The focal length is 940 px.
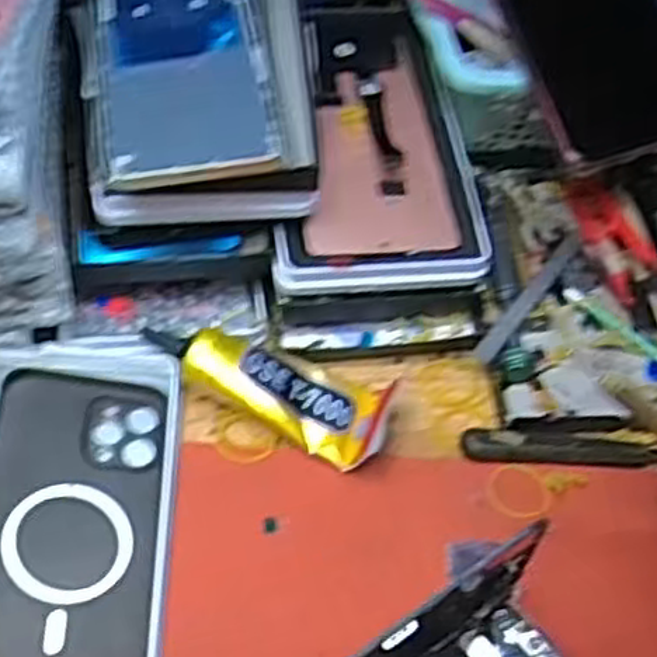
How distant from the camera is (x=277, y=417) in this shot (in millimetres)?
426

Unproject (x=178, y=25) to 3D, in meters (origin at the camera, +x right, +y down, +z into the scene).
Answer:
(-0.071, -0.138, 0.462)

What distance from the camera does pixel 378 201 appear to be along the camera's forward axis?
46.7 centimetres

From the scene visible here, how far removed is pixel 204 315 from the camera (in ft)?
1.50

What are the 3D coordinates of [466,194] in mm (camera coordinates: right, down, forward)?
(64, -61, 474)

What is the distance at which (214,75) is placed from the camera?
1.442 feet

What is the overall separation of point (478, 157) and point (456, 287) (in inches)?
4.16

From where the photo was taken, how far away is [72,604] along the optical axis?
1.220 ft

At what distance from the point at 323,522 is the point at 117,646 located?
105 millimetres

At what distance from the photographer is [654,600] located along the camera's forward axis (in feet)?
1.32

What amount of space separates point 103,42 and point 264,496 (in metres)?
0.22

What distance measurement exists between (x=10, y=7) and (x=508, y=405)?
0.28 metres

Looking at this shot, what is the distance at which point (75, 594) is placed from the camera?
374mm

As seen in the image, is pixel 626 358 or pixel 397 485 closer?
pixel 397 485

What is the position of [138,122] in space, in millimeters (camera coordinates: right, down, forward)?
(-83, -87, 419)

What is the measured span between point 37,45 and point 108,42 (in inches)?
2.83

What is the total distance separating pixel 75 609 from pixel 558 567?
0.21m

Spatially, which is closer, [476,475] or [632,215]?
[476,475]

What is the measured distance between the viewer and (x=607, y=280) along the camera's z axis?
1.636 feet

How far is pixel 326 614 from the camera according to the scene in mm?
384

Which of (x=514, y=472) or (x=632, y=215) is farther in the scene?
(x=632, y=215)
